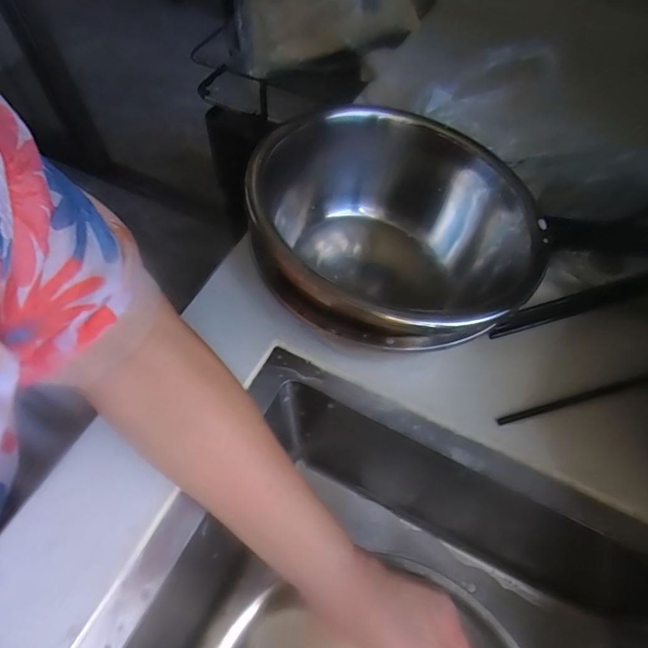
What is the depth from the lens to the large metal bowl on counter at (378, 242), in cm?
32.9
